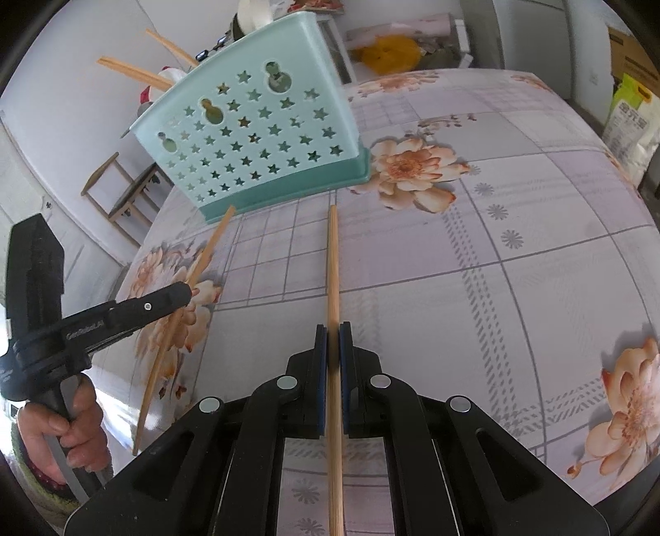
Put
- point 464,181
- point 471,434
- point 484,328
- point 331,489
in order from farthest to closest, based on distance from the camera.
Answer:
point 464,181 → point 484,328 → point 331,489 → point 471,434

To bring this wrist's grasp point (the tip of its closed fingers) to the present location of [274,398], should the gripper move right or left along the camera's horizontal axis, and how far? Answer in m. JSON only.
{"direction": "left", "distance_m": 0.021}

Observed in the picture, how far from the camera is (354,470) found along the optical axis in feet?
0.289

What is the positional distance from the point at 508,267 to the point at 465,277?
0.091 feet

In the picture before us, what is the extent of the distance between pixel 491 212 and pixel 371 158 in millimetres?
122

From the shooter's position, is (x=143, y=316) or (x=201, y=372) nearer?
(x=143, y=316)

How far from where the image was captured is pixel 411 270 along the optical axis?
0.461 ft

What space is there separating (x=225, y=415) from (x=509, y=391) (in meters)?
0.114

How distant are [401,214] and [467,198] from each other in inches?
1.95

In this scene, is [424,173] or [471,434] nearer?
[471,434]

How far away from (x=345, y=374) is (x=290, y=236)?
129 mm

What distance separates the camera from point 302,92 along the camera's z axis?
13.9cm

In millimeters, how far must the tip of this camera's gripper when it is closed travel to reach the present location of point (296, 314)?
34

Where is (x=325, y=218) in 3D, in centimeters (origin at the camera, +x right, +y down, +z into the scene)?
(-0.9, -4.0, 18.9)

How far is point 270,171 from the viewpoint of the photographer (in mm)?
200

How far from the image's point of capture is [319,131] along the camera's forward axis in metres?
0.166

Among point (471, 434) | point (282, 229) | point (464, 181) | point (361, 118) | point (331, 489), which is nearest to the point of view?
point (471, 434)

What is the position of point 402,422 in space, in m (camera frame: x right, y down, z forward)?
(0.018, 0.042, 0.060)

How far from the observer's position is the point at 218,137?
0.169m

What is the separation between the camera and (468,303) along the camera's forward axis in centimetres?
11.7

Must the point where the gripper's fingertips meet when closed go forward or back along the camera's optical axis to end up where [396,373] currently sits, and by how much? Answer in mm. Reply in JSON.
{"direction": "back", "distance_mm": 18}

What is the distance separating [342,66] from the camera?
3.865ft

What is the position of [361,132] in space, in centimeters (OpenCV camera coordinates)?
(2.7, -15.7, 25.6)

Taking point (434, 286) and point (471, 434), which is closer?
point (471, 434)

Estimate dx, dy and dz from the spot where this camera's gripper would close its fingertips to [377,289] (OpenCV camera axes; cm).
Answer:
(2.1, -2.6, 1.2)

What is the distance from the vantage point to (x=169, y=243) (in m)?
0.276

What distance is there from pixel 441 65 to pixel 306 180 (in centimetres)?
179.6
